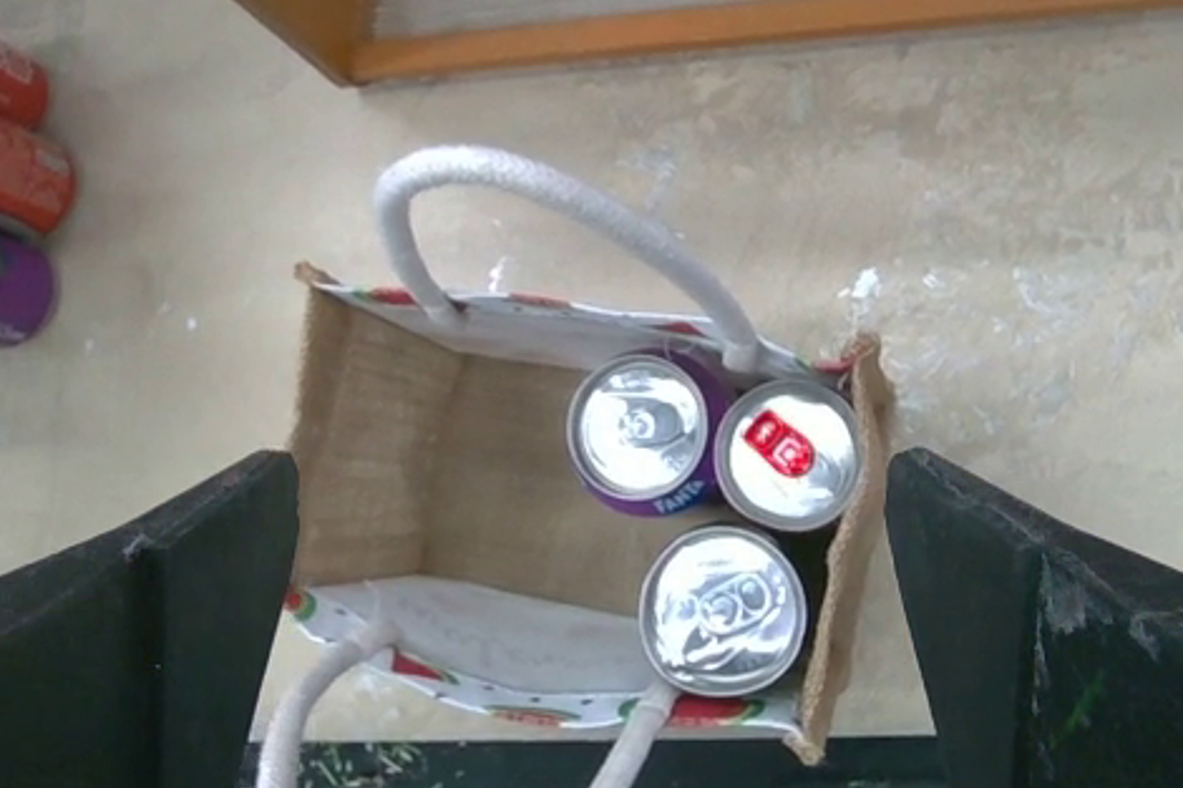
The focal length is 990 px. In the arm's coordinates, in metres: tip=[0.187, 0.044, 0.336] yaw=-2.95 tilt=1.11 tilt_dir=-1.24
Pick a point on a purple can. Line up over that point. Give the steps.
Purple can: at (645, 414)
Going straight down, the gripper lands at: (748, 518)
Gap right in the image ≈ -0.040 m
Gap up in the image ≈ 0.040 m
Image right, in the arm's axes = (cos(yaw), sin(yaw)) = (cos(-2.95), sin(-2.95)) = (-0.982, -0.190)
Image up, in the arm's axes = (-sin(yaw), cos(yaw)) = (0.190, -0.982)
Move = gap right · image right + gap up · image up = -0.040 · (-0.982, -0.190) + 0.040 · (0.190, -0.982) = (0.047, -0.032) m
New position = tip + move = (0.187, 0.044) + (0.047, -0.032) = (0.234, 0.012) m
Distance to move = √(0.047² + (-0.032)²) = 0.057 m
Lined up before the move (within 0.02 m)? 0.057 ≥ 0.02, so no
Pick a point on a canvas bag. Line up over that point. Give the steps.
Canvas bag: at (461, 565)
Going straight down, the gripper lands at: (748, 518)
Gap right in the image ≈ -0.162 m
Gap up in the image ≈ -0.014 m
Image right, in the arm's axes = (cos(yaw), sin(yaw)) = (cos(-2.95), sin(-2.95)) = (-0.982, -0.190)
Image up, in the arm's axes = (-sin(yaw), cos(yaw)) = (0.190, -0.982)
Move = gap right · image right + gap up · image up = -0.162 · (-0.982, -0.190) + (-0.014) · (0.190, -0.982) = (0.156, 0.045) m
New position = tip + move = (0.187, 0.044) + (0.156, 0.045) = (0.343, 0.089) m
Distance to move = √(0.156² + 0.045²) = 0.162 m
Lined up before the move (within 0.02 m)? 0.162 ≥ 0.02, so no
